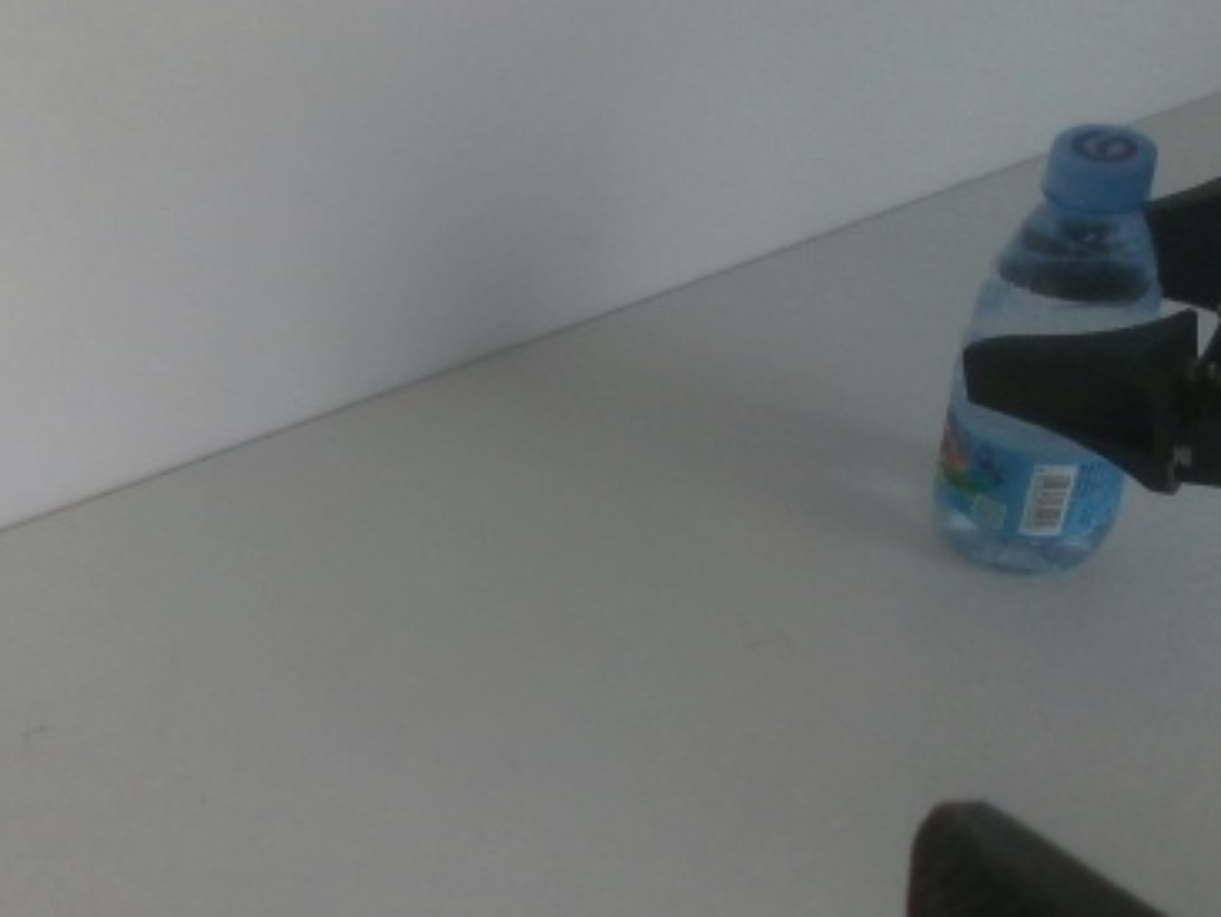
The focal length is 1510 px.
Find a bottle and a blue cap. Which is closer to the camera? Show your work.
Bottle: pixel (1028, 493), depth ≈ 53.5 cm
Blue cap: pixel (1102, 162), depth ≈ 47.9 cm
Comparison: 47.9 < 53.5
Closer: blue cap
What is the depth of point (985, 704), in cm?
52.3
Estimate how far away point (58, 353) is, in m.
0.600
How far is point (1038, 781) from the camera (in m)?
0.497
